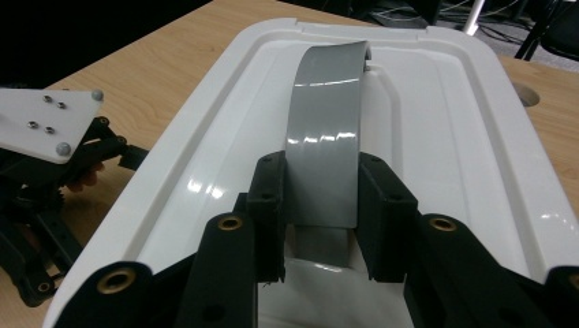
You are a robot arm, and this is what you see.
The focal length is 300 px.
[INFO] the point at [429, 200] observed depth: 11 cm
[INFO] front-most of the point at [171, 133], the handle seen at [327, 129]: The handle seen at [327, 129]
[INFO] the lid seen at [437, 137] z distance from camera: 15 cm
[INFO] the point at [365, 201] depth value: 8 cm
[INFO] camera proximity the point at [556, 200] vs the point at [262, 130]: The point at [556, 200]
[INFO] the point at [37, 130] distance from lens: 16 cm
